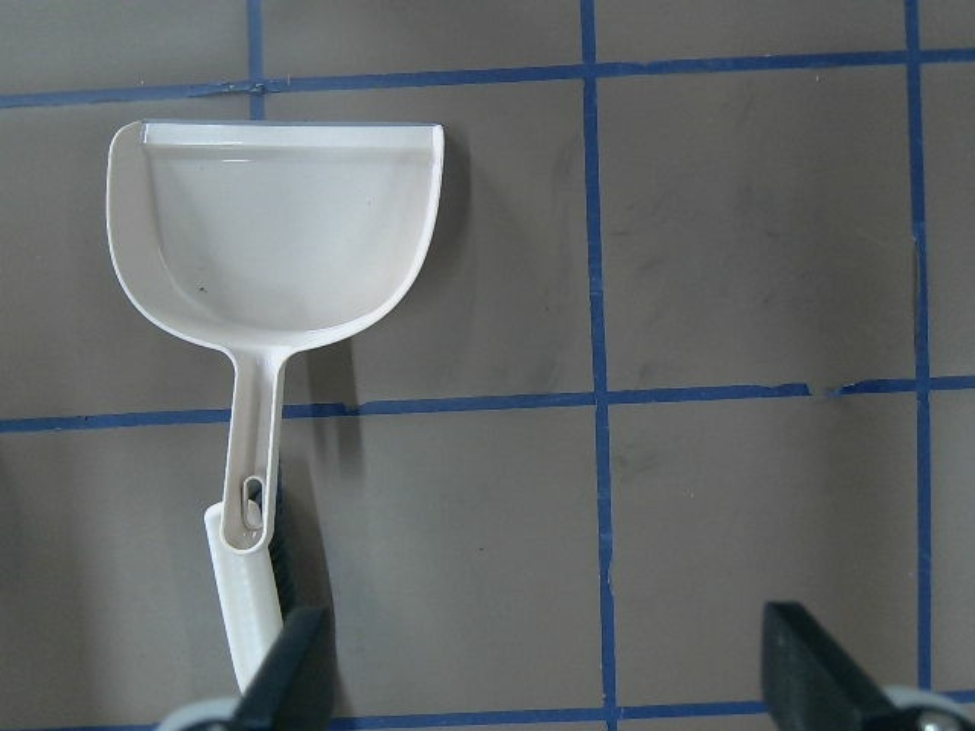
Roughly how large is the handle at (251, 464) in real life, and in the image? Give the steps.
Real size ≈ 12.5 cm
Endpoints: (246, 552), (259, 355)
Apparent size = √((259 - 246)² + (552 - 355)²) = 197 px
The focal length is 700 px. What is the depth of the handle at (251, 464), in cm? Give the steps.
Distance = focal length · real size / apparent size = 700 · 12.5 / 197 = 44.4 cm
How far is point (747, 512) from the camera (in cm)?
52.2
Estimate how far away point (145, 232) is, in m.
0.51
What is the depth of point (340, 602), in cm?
52.7
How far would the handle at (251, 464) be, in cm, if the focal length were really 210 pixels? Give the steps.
Distance = focal length · real size / apparent size = 210 · 12.5 / 197 = 13.3 cm
